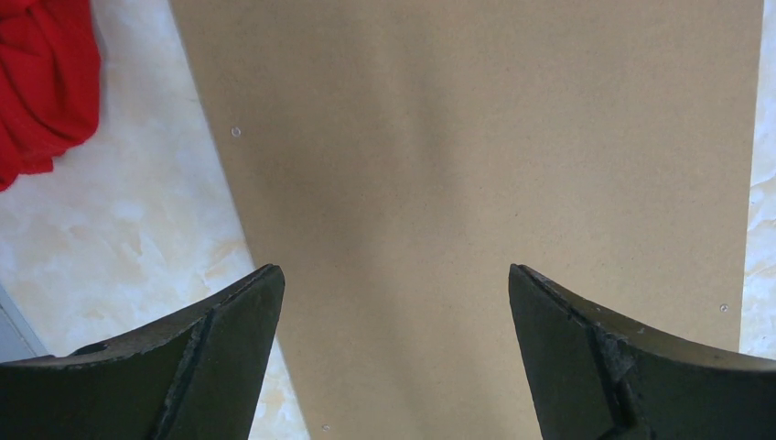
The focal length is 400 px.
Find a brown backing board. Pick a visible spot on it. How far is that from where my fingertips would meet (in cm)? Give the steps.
Where the fingertips would meet: pixel (394, 271), depth ≈ 14.9 cm
Brown backing board: pixel (478, 135), depth ≈ 22.1 cm
Ahead = object depth - fingertip depth = 22.1 - 14.9 = 7.2 cm
Right of the fingertips ≈ 4.7 cm
Down from the fingertips ≈ -6.7 cm
Total distance = sqrt(ahead^2 + right^2 + down^2) = sqrt(7.2^2 + 4.7^2 + (-6.7)^2) = 10.9 cm
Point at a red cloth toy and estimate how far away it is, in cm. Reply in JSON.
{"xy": [49, 54], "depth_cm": 17.2}
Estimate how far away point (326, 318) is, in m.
0.25
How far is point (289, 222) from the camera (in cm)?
22.8
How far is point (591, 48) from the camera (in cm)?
21.2
